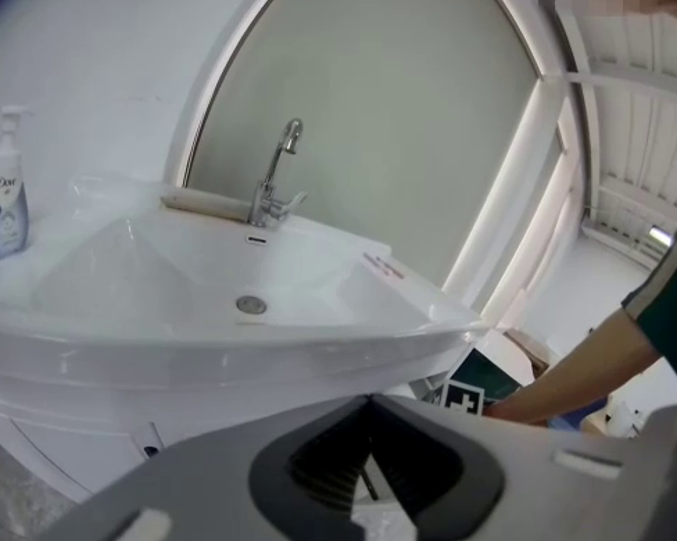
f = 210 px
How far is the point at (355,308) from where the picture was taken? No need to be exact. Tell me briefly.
It's 560 mm away.
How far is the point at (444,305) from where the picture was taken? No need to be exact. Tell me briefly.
It's 517 mm away.
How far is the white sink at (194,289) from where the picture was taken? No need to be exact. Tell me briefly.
It's 411 mm away.
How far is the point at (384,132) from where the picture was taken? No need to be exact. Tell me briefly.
It's 742 mm away.
